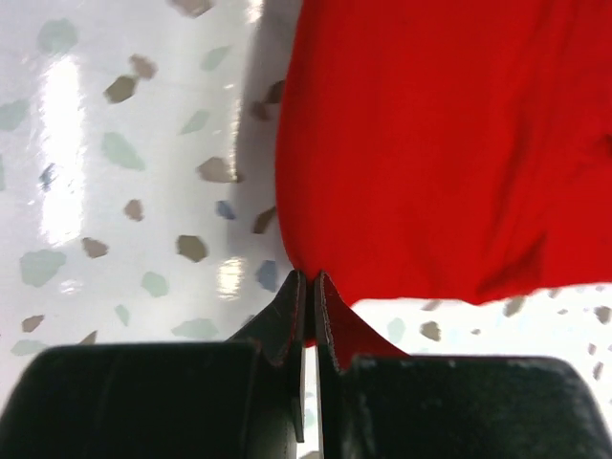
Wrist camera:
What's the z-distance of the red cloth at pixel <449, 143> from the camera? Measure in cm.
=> around 20.0 centimeters
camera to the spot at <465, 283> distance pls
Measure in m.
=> around 0.231 meters
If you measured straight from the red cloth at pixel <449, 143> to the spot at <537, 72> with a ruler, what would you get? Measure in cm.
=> around 6.4 centimeters
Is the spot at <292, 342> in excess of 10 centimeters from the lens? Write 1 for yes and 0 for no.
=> 0
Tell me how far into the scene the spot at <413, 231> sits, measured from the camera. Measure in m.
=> around 0.210 meters
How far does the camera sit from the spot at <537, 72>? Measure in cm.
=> around 20.3 centimeters
